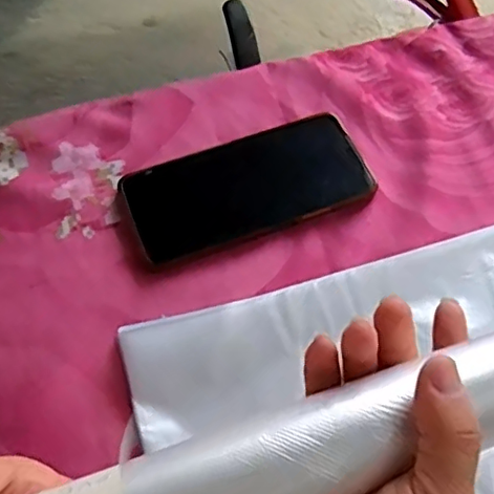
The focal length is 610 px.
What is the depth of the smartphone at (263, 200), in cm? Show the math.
Edges: (131, 225), (359, 153)
Real size parallel to the image plane ≈ 16.3 cm
Size in the image = sqrt((359 - 131)^2 + (225 - 153)^2) = 239 px
Distance = focal length * real size / size in the image = 610 * 16.3 / 239 = 41.6 cm
